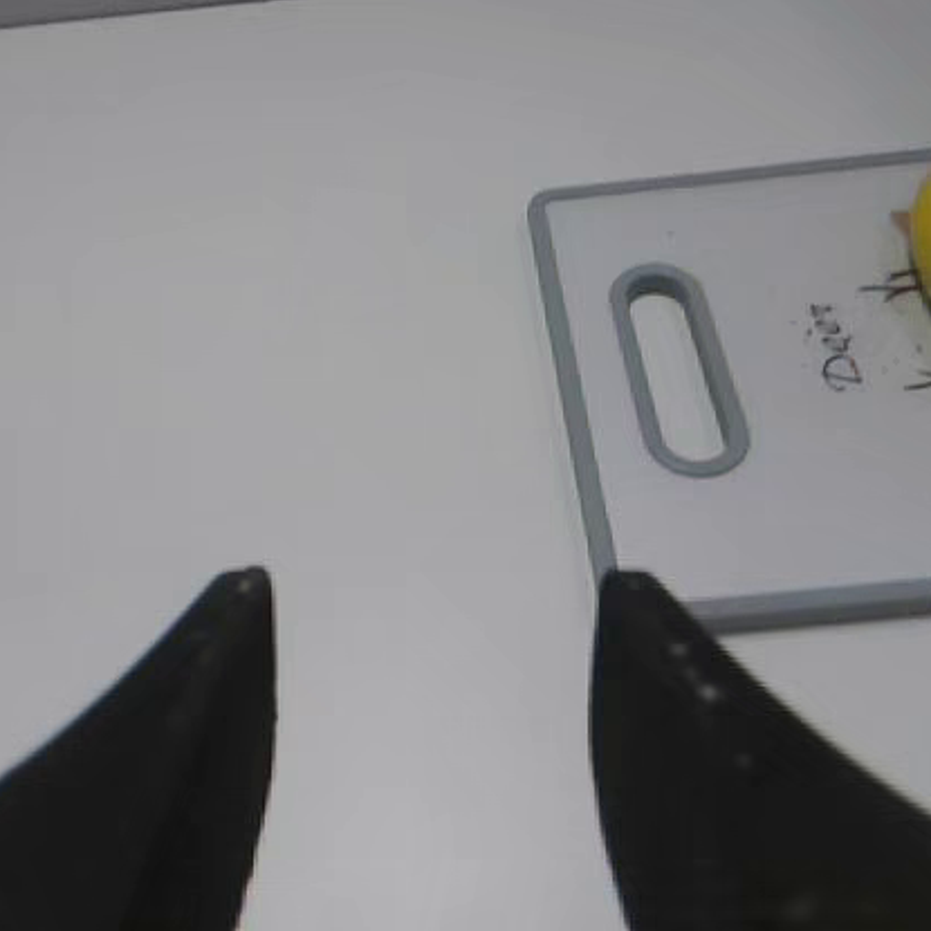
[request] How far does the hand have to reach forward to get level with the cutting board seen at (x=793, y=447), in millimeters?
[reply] 278 mm
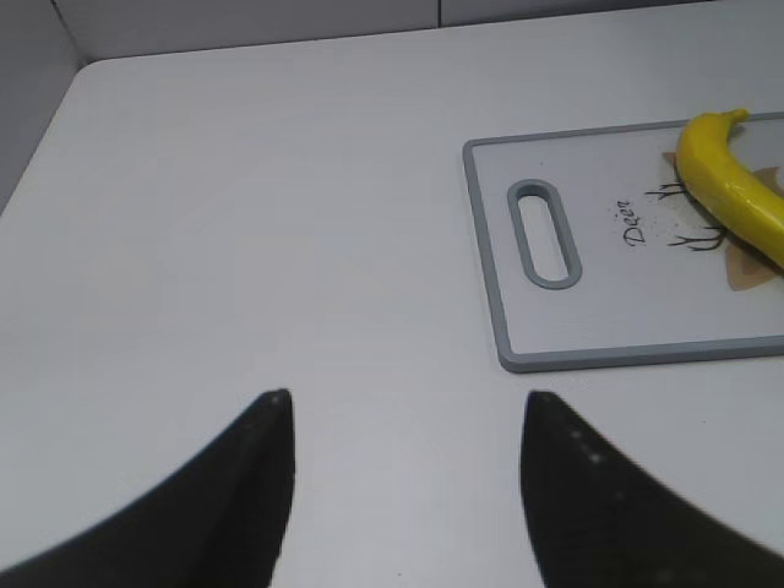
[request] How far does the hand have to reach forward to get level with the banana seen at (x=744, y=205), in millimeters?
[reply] 295 mm
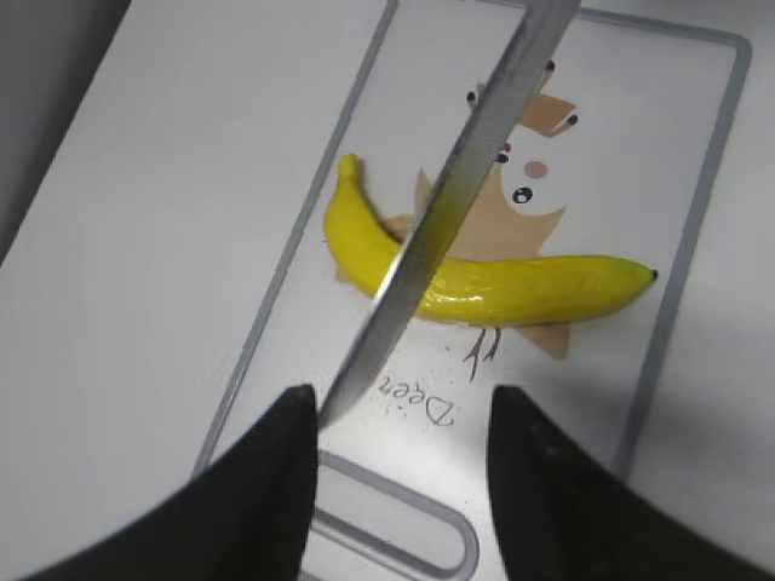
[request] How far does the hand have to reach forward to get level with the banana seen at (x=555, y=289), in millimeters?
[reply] 173 mm
